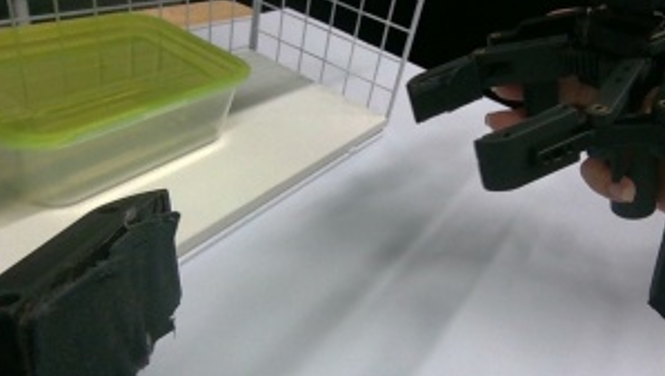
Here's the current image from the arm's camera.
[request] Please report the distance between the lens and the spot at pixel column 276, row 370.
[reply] ~21.9cm
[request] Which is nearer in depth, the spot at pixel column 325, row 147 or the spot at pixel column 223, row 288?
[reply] The spot at pixel column 223, row 288
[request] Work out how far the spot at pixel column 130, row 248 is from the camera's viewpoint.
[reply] ~7.7cm
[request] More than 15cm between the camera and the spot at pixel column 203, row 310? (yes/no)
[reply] Yes
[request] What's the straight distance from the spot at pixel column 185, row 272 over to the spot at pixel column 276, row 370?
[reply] ~7.3cm
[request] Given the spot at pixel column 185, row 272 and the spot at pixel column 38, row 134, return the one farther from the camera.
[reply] The spot at pixel column 185, row 272
